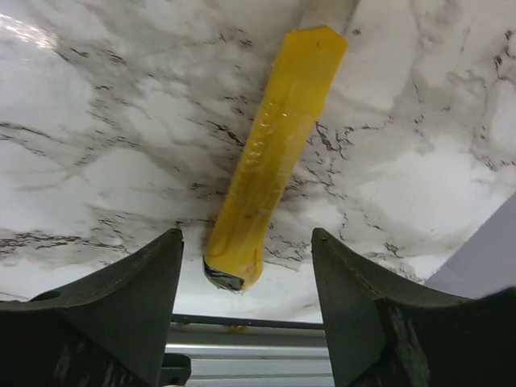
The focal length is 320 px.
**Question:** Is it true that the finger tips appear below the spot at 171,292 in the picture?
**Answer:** nope

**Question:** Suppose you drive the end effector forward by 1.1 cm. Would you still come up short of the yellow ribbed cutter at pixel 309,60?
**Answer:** yep

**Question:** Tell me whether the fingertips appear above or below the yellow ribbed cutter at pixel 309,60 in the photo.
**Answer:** below

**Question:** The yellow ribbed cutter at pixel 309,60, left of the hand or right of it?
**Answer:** right

